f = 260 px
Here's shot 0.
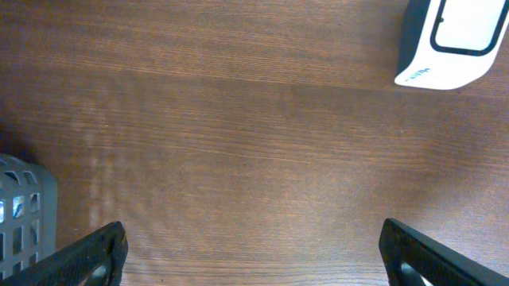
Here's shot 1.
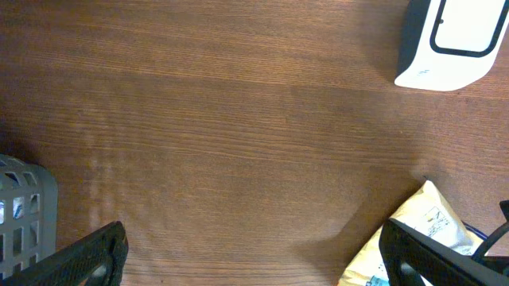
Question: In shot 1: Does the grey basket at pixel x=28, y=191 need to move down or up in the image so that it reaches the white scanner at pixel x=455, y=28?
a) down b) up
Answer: b) up

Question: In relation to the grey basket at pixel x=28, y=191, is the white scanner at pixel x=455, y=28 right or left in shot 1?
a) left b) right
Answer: b) right

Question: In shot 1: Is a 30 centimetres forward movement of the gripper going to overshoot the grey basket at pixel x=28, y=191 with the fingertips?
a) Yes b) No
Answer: a) Yes

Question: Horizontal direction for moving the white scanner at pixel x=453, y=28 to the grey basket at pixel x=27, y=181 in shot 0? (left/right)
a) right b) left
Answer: b) left

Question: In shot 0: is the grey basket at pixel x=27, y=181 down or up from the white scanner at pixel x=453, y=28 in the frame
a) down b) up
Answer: a) down

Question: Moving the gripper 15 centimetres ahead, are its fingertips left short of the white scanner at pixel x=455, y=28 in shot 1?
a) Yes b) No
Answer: a) Yes

